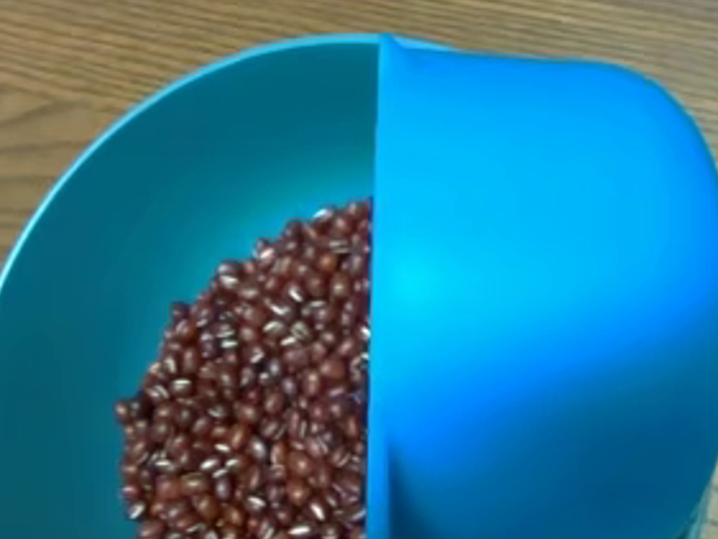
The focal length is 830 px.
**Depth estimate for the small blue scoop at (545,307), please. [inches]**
about 3.7 inches

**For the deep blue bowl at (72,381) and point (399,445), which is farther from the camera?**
the deep blue bowl at (72,381)

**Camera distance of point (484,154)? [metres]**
about 0.101 metres

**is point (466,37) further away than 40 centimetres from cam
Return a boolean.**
false

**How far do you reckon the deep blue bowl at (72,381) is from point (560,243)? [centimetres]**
about 16.5 centimetres

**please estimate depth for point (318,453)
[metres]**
about 0.221 metres

